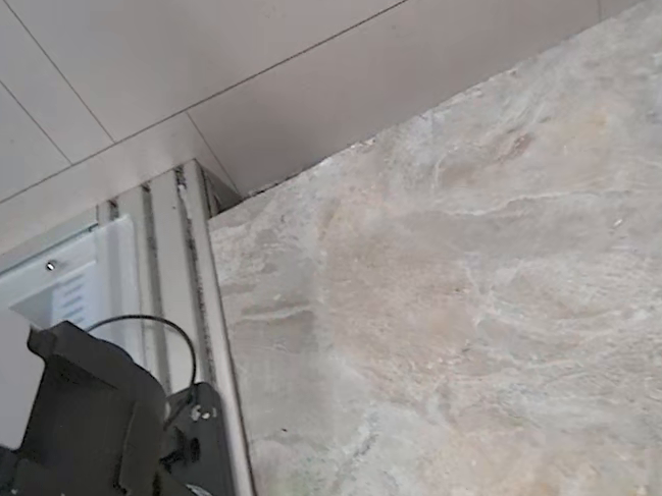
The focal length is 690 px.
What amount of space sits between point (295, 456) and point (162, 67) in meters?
0.297

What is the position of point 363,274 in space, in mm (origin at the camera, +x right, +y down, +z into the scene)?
(22, 19, 444)

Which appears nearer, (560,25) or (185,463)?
(185,463)

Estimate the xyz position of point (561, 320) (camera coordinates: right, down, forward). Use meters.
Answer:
(0.128, 0.039, 0.366)

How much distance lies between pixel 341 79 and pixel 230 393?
0.263 metres

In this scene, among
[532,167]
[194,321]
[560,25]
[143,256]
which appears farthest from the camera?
[560,25]

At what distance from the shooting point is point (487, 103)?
1.637 ft

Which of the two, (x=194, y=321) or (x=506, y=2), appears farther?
(x=506, y=2)

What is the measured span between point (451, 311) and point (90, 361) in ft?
0.684

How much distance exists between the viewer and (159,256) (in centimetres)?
53.2

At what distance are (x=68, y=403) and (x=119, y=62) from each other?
13.00 inches

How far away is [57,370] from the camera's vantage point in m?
0.258

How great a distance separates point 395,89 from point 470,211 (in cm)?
17.5

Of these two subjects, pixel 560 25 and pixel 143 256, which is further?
pixel 560 25

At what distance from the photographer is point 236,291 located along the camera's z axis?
1.575ft

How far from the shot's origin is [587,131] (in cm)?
44.5

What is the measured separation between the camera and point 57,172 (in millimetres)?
578

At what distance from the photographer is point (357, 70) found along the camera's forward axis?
569mm

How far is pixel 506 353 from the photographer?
0.367 meters

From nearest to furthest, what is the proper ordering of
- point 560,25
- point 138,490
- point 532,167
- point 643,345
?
point 138,490
point 643,345
point 532,167
point 560,25

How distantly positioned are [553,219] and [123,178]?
35.0 centimetres

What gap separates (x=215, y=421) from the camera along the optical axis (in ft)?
1.330

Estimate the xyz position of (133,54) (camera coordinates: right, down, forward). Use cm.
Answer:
(-13.6, -12.3, 53.3)
